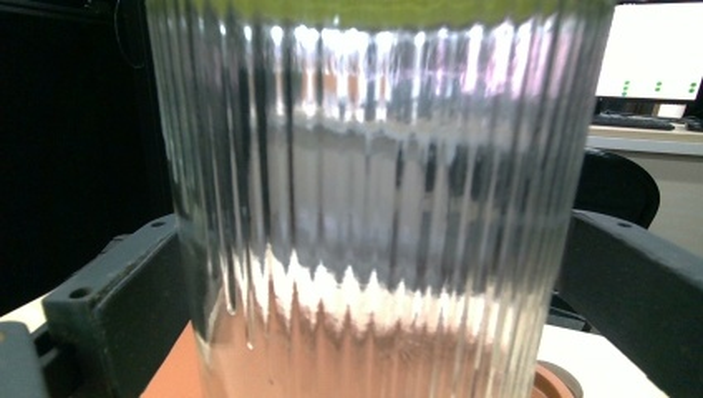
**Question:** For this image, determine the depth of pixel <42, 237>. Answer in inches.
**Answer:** Somewhere near 48.5 in.

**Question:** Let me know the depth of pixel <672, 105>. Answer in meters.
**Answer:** The depth is 1.318 m.

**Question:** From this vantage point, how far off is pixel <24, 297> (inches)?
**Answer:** 47.9 in from the camera.

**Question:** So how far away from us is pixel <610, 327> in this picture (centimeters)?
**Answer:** About 8.1 cm.

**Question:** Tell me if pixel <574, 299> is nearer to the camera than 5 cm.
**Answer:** no

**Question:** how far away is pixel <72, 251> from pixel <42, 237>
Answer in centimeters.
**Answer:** Best guess: 12.4 cm.

